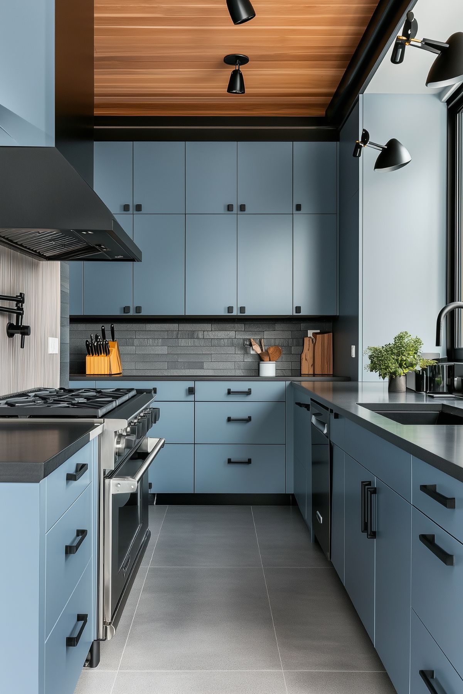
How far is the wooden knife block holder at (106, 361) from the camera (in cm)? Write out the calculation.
Opposite edges: (85, 359), (120, 359)
Physical size ≈ 26.2 cm
Size in the image = 120 − 85 = 35 px
Focal length ≈ 530 px
Distance = focal length × physical size ÷ size in the image = 530 × 26.2 ÷ 35 = 396.7 cm
